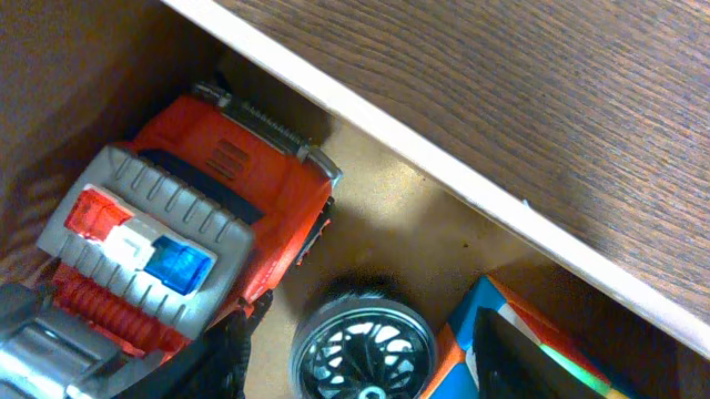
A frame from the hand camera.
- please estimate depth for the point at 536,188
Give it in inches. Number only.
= 5.7
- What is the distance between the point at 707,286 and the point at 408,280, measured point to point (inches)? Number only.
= 5.0
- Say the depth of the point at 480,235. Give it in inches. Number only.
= 5.8
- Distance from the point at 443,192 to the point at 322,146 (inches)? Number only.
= 2.1
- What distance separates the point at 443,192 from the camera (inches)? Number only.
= 5.8
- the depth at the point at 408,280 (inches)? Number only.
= 6.0
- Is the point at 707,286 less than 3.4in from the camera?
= Nope.
